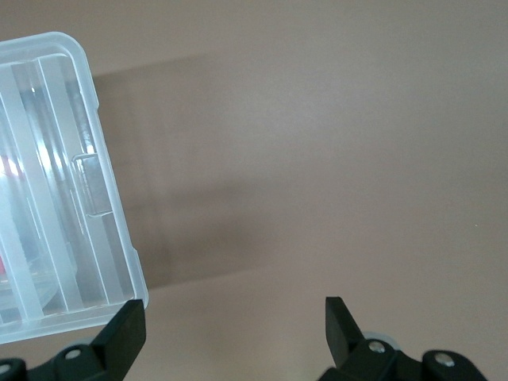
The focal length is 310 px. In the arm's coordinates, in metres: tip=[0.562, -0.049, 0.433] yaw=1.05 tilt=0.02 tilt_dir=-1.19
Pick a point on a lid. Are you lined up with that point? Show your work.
Lid: pixel (55, 182)
Spot straight below the gripper: (251, 192)
Error right in the picture ≈ -0.294 m
Error up in the picture ≈ 0.039 m
Picture right, in the arm's axes = (cos(yaw), sin(yaw)) = (cos(1.05), sin(1.05)) = (0.498, 0.867)
Picture up, in the arm's axes = (-sin(yaw), cos(yaw)) = (-0.867, 0.498)
Move = error right × picture right + error up × picture up = -0.294 × (0.498, 0.867) + 0.039 × (-0.867, 0.498) = (-0.180, -0.235) m
Goal = tip + move = (0.562, -0.049) + (-0.180, -0.235) = (0.382, -0.284) m
Length of the move = √((-0.180)² + (-0.235)²) = 0.296 m
Lined up (within 0.02 m)? 0.296 ≥ 0.02, so no
